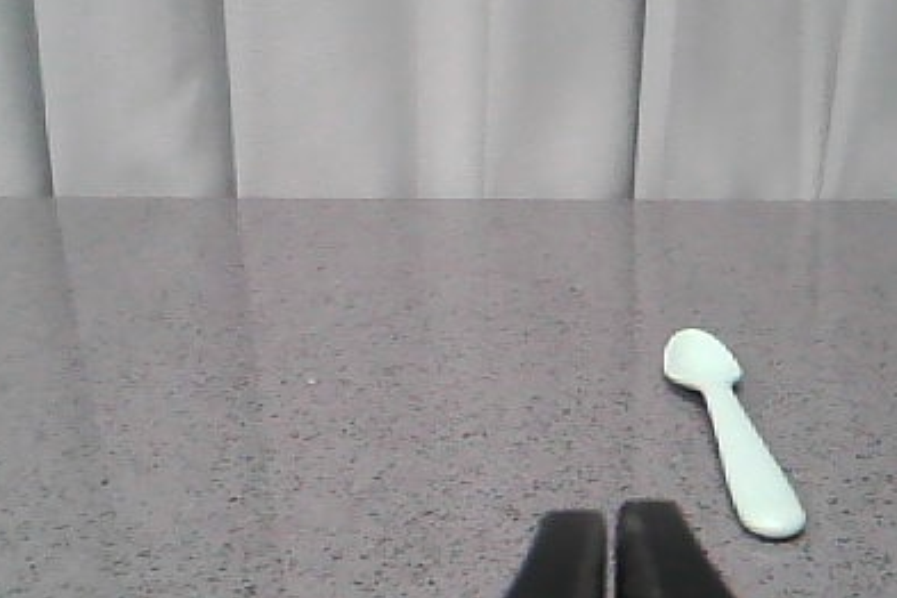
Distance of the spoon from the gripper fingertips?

Distance is 0.362 m.

